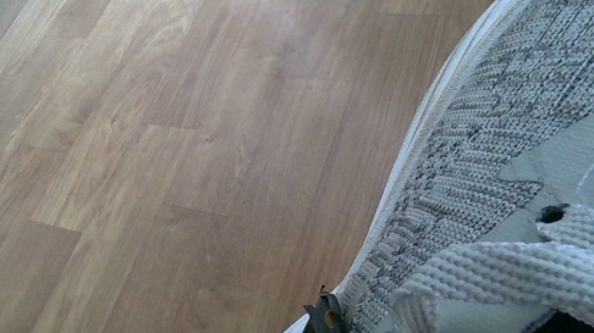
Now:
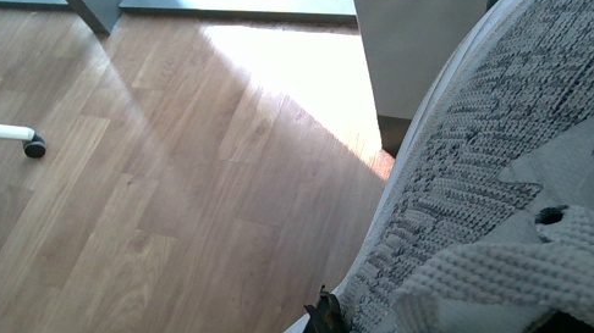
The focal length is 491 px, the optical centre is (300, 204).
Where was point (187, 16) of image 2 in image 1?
hidden
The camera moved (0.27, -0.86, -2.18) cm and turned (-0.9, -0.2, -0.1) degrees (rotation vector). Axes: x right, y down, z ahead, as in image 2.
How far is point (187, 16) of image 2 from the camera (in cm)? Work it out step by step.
Match in image 1: hidden, so can't triangulate
Depth by eye ≈ 126.0 cm
